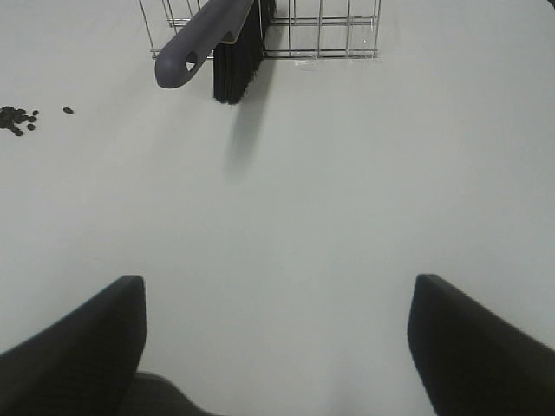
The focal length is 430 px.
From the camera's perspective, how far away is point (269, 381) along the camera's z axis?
320 mm

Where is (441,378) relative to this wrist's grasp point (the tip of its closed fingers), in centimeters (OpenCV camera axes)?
(3.8, 1.2, -1.8)

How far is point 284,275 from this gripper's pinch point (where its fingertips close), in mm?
256

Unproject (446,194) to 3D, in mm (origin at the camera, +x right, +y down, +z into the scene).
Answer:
(161, 1, 416)

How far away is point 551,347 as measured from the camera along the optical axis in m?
0.323

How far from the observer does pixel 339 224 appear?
402 millimetres

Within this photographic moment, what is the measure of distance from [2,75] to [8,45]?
74 mm

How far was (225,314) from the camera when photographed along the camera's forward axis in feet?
1.162

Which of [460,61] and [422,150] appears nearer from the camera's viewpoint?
[422,150]

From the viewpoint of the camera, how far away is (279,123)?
493 mm

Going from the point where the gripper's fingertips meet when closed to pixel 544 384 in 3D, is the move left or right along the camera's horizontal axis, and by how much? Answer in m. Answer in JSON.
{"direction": "right", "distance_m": 0.042}

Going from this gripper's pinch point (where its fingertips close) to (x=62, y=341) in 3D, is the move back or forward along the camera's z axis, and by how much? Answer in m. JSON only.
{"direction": "back", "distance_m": 0.038}

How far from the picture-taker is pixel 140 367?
332 millimetres

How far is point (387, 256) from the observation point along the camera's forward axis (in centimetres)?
37.7

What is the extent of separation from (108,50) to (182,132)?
0.208 m

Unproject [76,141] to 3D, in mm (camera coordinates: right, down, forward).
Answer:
(-226, -58, 492)

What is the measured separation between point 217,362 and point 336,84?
34.9cm

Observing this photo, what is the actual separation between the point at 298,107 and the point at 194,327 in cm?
27.7

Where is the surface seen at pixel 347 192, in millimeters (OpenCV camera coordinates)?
(68, 0, 424)

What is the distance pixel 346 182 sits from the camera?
0.432 meters

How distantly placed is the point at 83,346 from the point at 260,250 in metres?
0.307

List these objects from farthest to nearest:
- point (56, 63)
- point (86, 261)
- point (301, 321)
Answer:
point (56, 63) > point (86, 261) > point (301, 321)

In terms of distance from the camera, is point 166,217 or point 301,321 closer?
point 301,321

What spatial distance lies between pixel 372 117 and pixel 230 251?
0.743ft

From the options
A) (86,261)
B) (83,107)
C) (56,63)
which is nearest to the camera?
(86,261)

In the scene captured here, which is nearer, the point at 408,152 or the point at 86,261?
the point at 86,261

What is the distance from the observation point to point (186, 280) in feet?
1.232
